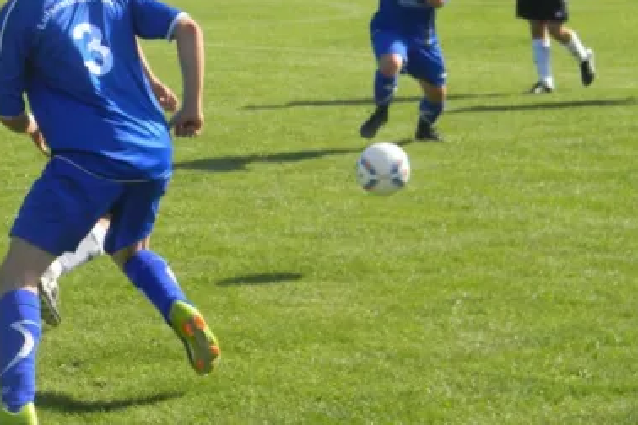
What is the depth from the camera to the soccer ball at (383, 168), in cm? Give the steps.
Edge pixels: (356, 168), (411, 168)
Physical size parallel to the image plane ≈ 28.9 cm
Apparent size = 411 - 356 = 55 px
Focal length ≈ 1520 px
Distance = focal length * physical size / apparent size = 1520 * 28.9 / 55 = 798.7 cm
